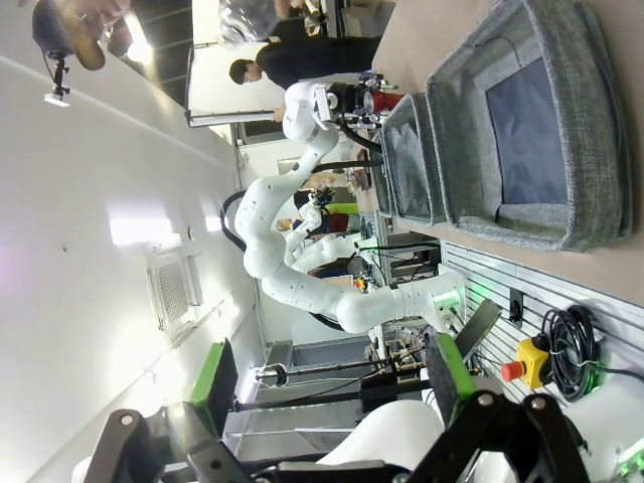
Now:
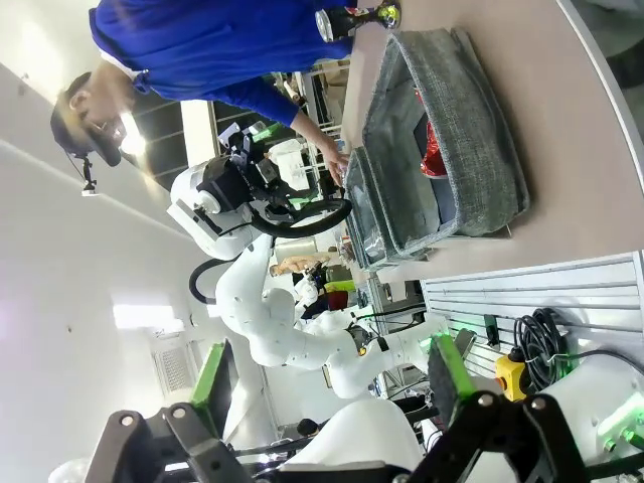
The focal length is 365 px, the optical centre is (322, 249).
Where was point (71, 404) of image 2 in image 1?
[65, 326]
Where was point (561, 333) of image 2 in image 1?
[596, 338]
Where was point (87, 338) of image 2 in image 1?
[82, 256]
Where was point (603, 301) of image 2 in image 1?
out of view
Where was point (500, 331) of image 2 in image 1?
[526, 310]
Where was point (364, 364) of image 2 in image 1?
[374, 313]
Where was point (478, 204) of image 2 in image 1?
[587, 231]
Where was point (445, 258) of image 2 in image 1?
hidden
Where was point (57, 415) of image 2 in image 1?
[50, 340]
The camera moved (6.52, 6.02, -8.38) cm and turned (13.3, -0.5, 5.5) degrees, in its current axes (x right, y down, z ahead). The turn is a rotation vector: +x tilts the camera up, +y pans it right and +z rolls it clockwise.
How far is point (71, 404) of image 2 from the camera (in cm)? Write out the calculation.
In image 1: (65, 326)
Lens distortion: too large to triangulate
Estimated depth ≈ 158.7 cm
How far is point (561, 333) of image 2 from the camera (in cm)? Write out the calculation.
In image 1: (596, 338)
Lens distortion: too large to triangulate
Estimated depth ≈ 48.8 cm
